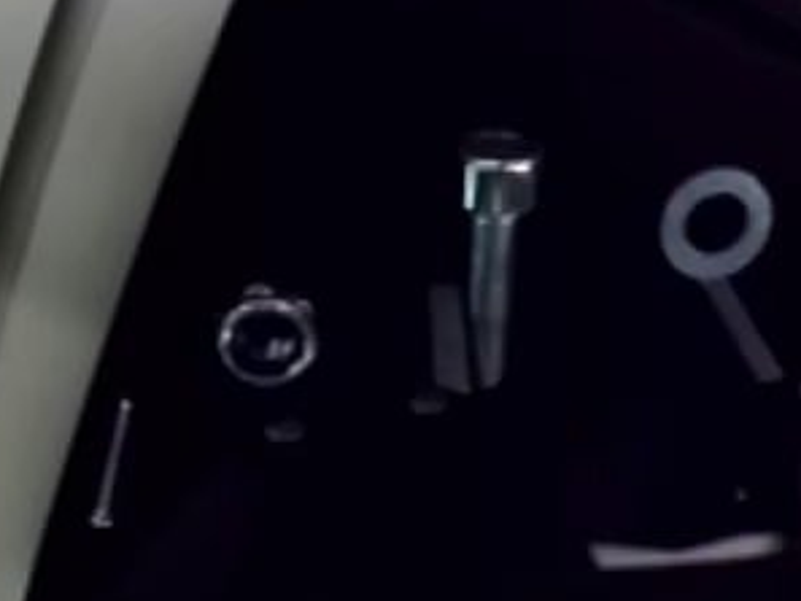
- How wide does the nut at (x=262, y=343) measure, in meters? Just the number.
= 0.02
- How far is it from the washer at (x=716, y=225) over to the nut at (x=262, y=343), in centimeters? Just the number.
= 9
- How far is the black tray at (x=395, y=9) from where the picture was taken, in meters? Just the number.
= 0.17
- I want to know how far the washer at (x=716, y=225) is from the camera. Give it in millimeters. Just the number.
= 193
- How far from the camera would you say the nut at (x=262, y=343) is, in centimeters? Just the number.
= 19
